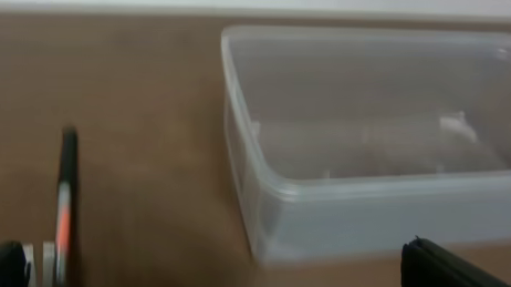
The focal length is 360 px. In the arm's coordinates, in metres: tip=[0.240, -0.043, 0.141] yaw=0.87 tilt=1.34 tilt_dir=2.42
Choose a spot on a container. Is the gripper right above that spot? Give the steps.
Container: pixel (394, 124)
Going straight down, the gripper lands: below the image
Gap right in the image ≈ 0.204 m
Gap up in the image ≈ 0.267 m
Image right, in the arm's axes = (cos(yaw), sin(yaw)) = (cos(0.87), sin(0.87)) = (0.645, 0.764)
Image up, in the arm's axes = (-sin(yaw), cos(yaw)) = (-0.764, 0.645)
Move = gap right × image right + gap up × image up = 0.204 × (0.645, 0.764) + 0.267 × (-0.764, 0.645) = (-0.072, 0.328) m
Goal = tip + move = (0.240, -0.043) + (-0.072, 0.328) = (0.168, 0.285) m
Length of the move = √((-0.072)² + 0.328²) = 0.336 m
Lined up (within 0.02 m)? 0.336 ≥ 0.02, so no
